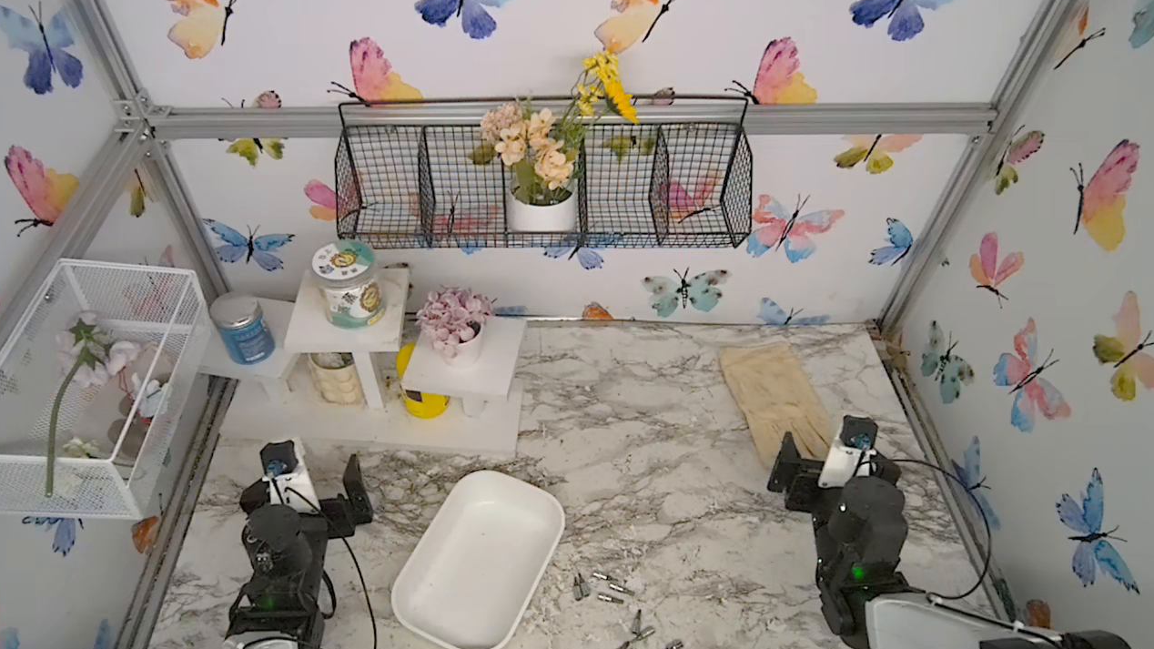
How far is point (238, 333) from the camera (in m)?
0.918
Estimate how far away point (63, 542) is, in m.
0.835
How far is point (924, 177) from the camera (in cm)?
103.2
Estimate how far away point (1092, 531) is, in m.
0.820
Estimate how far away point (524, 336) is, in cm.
100.9
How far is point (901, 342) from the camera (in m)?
1.258
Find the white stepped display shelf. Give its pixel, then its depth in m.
(379, 383), 1.046 m
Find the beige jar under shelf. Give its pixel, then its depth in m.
(337, 380), 1.059 m
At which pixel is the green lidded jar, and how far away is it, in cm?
(351, 296), 86.5 cm
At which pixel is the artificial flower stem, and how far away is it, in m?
(93, 359), 0.759 m
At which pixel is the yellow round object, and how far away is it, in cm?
(427, 407), 105.9 cm
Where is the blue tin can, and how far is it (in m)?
(248, 335), 0.924 m
